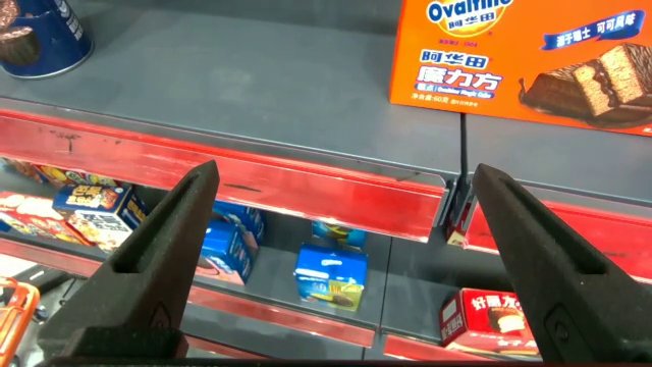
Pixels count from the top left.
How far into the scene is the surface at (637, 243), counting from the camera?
Approximately 20.7 centimetres.
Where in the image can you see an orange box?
(530, 61)
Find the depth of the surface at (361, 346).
Approximately 64.7 centimetres.
